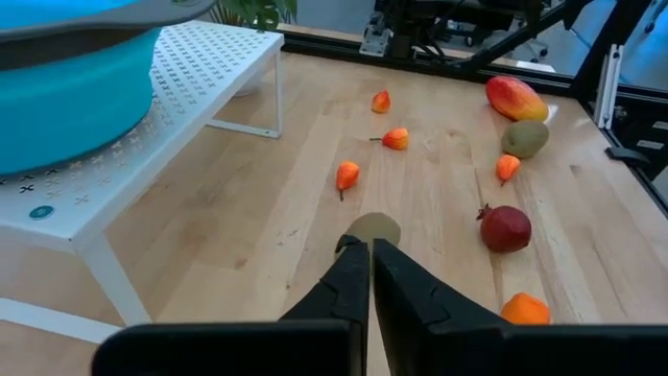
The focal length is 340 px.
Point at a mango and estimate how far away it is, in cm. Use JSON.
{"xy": [516, 100], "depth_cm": 55.3}
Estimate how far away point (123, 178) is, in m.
0.190
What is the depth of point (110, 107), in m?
0.180
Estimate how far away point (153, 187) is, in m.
0.381
